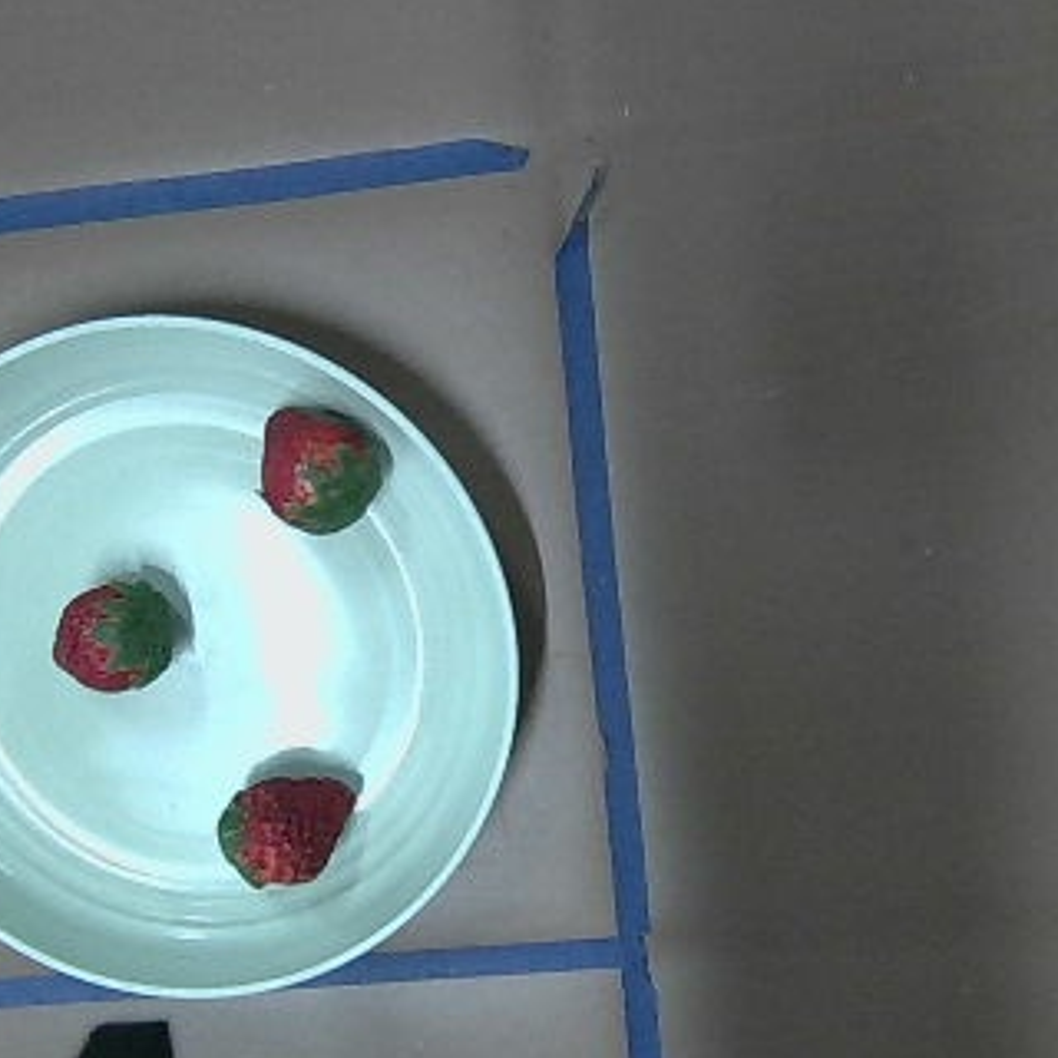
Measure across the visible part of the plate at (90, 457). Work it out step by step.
Real size ≈ 19.9 cm
Edge pixels: (175, 319), (175, 993)
Size in the image = 993 − 319 = 674 px
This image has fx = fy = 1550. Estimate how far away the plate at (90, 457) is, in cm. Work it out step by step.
Depth = focal length × real size / size in the image = 1550 × 19.9 / 674 = 45.8 cm
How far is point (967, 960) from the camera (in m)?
0.47
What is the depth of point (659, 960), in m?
0.47
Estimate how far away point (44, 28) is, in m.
0.43
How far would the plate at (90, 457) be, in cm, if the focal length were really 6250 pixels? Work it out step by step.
Depth = focal length × real size / size in the image = 6250 × 19.9 / 674 = 184.5 cm
